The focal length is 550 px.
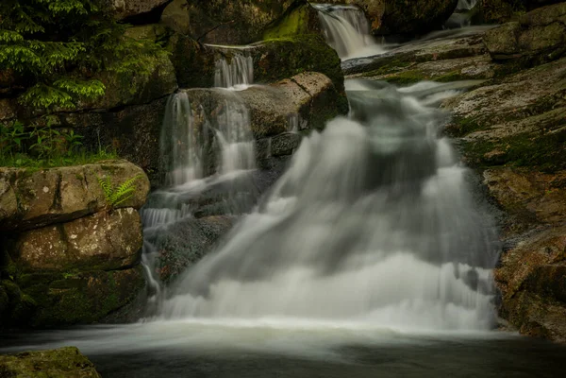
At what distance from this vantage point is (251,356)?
17.6 feet

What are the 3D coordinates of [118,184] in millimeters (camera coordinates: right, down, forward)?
(-2156, -56, 7203)

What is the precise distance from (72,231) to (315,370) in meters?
3.75

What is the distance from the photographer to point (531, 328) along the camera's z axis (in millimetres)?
6031

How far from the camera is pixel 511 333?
20.3 ft

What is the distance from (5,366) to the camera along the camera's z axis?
3537mm

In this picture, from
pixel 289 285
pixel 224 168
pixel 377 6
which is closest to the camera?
pixel 289 285

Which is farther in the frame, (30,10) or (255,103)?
(255,103)

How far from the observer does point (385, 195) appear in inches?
370

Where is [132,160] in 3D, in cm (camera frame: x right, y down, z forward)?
(-257, -49, 940)

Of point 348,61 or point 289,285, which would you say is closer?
point 289,285

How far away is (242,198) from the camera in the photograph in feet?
31.0

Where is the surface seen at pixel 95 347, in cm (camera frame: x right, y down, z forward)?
(-200, 169, 587)

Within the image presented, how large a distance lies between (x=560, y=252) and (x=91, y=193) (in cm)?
569

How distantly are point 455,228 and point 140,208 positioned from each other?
15.0 ft

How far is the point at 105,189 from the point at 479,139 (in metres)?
6.69

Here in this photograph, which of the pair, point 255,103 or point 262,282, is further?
point 255,103

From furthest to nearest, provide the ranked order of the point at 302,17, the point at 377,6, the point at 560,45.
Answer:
the point at 377,6, the point at 302,17, the point at 560,45

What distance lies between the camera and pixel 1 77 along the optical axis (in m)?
8.27

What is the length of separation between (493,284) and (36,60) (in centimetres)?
687

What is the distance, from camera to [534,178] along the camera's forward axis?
8.37 metres

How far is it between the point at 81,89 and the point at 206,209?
264 cm

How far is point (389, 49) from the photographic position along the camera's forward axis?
1933 centimetres
